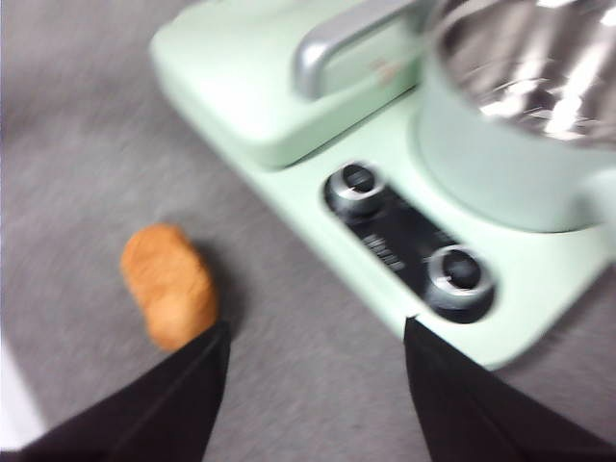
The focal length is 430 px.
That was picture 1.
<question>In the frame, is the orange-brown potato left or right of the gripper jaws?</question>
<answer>left</answer>
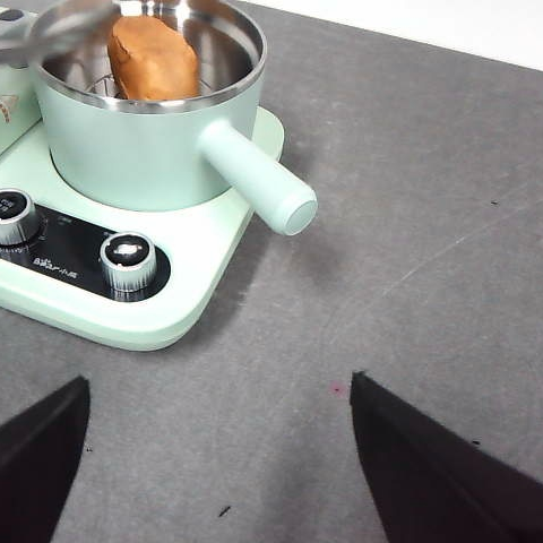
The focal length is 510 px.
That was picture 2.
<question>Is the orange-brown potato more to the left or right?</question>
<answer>left</answer>
